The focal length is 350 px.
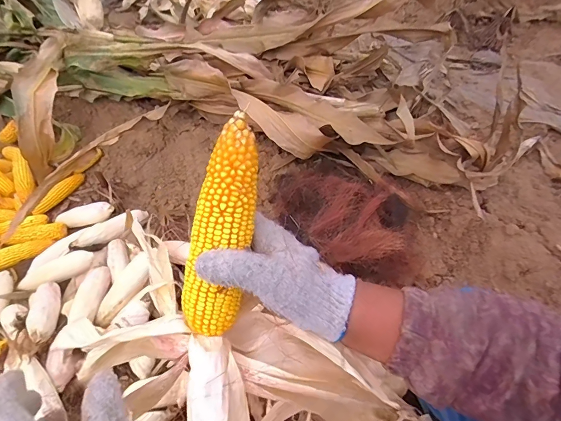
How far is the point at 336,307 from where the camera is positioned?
0.304 m

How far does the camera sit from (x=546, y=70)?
4.626 ft

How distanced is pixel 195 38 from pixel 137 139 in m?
0.389

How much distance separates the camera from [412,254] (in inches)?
32.43

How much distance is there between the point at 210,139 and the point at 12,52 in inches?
35.82

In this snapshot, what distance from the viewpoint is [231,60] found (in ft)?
3.412

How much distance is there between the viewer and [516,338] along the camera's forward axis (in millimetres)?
288

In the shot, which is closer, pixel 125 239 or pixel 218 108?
pixel 125 239

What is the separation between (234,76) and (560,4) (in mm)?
1668

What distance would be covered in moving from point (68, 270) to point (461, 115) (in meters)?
1.313

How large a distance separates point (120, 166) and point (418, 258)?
95.5cm

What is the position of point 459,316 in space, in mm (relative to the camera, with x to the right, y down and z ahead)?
(149, 89, 296)

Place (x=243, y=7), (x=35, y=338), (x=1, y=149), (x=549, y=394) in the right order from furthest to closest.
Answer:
(x=243, y=7) > (x=1, y=149) > (x=35, y=338) > (x=549, y=394)

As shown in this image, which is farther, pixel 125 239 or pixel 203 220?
pixel 125 239

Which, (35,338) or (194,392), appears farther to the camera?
(35,338)

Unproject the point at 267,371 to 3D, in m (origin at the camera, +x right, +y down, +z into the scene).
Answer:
(-0.012, 0.150, 0.331)

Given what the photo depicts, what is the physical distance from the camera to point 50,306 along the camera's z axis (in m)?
0.785

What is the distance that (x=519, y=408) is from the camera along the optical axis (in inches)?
11.18

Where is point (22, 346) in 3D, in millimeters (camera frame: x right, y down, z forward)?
(-531, 279, 728)

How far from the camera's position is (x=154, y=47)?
1.085m

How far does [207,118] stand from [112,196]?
0.376 meters

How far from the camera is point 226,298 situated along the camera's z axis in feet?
1.025

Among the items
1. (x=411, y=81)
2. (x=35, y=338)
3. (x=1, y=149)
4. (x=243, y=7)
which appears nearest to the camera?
(x=35, y=338)
